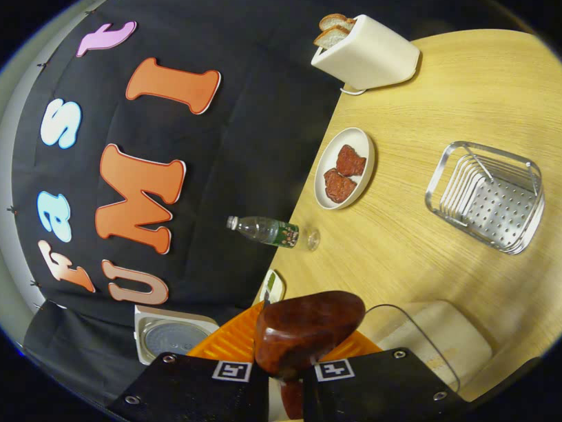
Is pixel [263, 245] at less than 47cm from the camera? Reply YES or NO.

NO

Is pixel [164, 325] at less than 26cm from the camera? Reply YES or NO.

NO

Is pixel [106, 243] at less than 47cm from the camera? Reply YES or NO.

NO

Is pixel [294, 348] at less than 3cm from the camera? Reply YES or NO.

NO

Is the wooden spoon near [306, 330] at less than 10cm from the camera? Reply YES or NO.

YES

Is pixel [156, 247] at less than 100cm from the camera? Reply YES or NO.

YES

